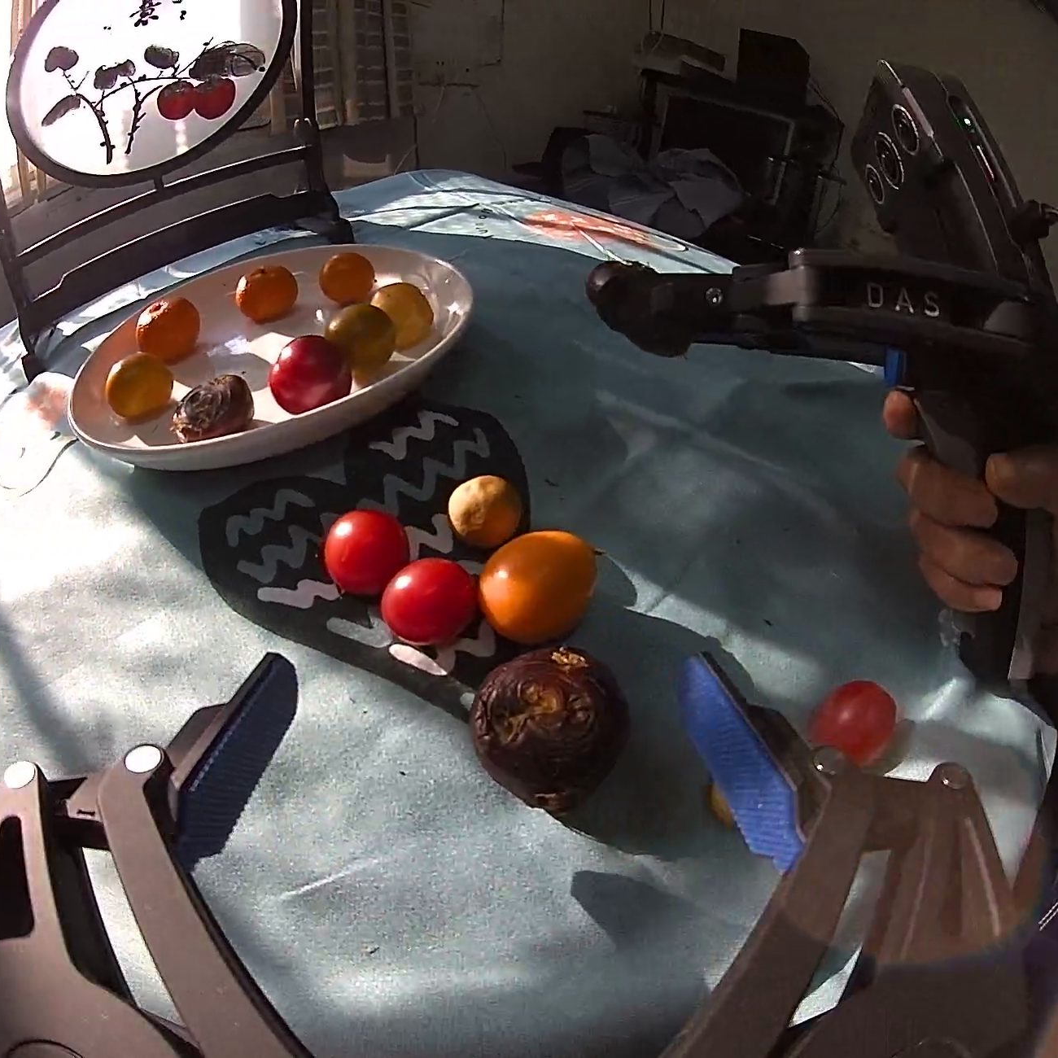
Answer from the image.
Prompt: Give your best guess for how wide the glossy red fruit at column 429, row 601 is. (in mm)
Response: ~30 mm

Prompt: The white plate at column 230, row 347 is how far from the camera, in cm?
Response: ~29.1 cm

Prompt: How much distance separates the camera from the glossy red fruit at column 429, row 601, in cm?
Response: ~15.3 cm

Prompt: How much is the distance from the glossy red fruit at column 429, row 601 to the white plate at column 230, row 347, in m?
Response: ~0.249 m

